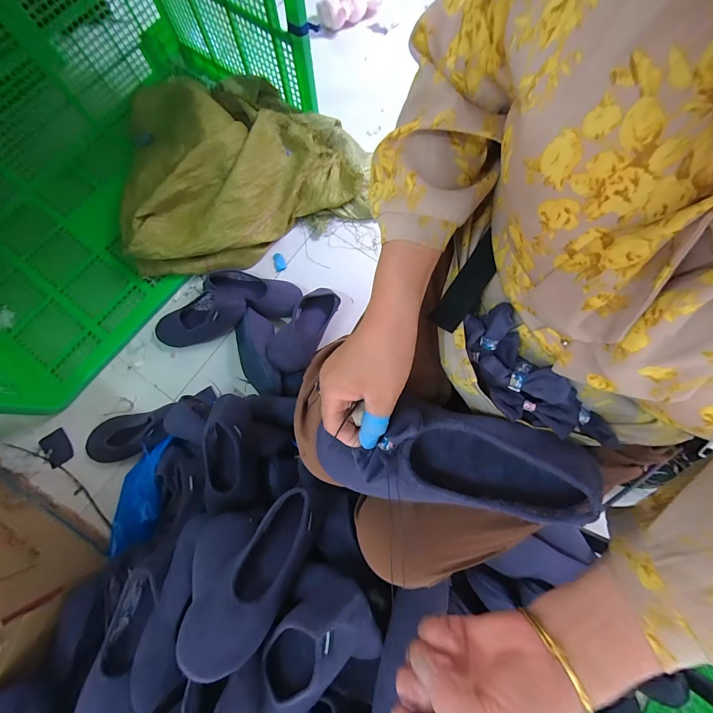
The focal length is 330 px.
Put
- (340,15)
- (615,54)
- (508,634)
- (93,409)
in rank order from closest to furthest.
(615,54) < (508,634) < (93,409) < (340,15)

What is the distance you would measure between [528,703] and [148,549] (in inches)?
25.19

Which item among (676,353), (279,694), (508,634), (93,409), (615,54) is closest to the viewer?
(615,54)

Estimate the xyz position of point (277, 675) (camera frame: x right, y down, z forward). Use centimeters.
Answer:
(-10.4, 41.5, 43.1)

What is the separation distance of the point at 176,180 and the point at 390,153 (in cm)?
71.4

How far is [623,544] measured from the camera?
263 millimetres

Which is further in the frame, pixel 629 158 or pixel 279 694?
pixel 279 694

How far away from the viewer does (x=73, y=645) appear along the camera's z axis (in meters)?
0.588

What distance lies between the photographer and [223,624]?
410 mm

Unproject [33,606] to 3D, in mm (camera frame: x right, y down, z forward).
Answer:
(-523, 404, 534)

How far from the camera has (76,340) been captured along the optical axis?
845 millimetres

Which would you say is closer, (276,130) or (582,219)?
(582,219)

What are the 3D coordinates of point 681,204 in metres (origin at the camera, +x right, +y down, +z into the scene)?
(0.167, -0.078, 0.169)

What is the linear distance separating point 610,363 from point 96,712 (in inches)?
31.06

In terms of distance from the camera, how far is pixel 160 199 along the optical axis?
30.72 inches

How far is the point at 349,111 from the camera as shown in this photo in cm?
112.5

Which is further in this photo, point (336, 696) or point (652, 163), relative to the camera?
point (336, 696)

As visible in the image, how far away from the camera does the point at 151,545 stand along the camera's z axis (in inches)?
23.84

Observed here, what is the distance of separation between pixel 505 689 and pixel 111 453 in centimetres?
86.2

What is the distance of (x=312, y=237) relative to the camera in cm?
92.7

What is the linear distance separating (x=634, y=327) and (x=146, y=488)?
88.9 centimetres

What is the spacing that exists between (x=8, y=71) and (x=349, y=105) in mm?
880

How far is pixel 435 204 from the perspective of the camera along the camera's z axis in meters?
0.262
